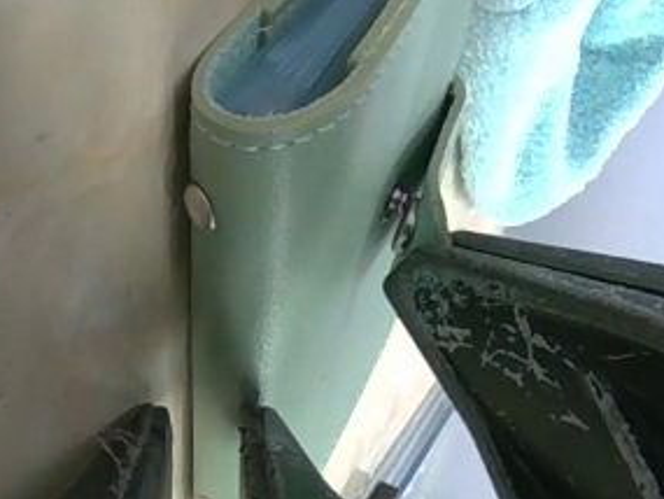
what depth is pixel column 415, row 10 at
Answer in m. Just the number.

0.139

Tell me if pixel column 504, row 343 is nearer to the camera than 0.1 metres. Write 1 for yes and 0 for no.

0

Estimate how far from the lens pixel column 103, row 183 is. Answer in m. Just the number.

0.107

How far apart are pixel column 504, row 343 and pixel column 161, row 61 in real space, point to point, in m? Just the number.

0.070

